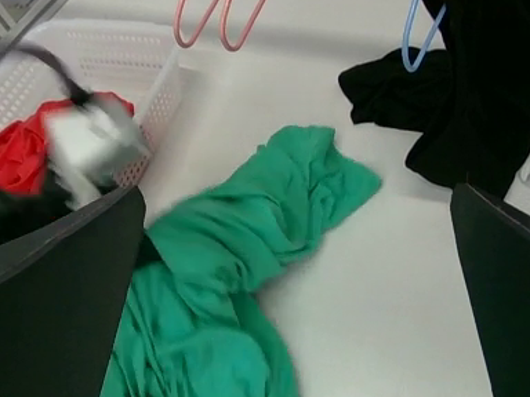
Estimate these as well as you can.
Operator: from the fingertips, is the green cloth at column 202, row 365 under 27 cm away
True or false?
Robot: false
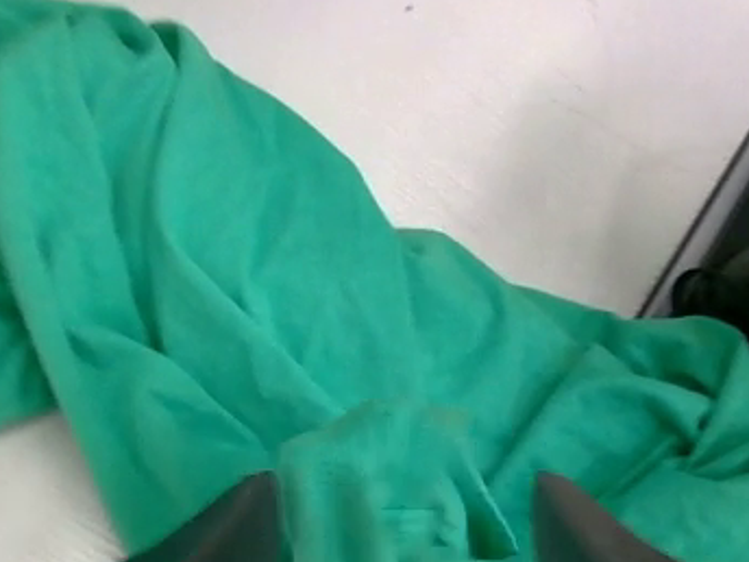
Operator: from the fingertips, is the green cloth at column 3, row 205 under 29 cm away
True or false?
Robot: true
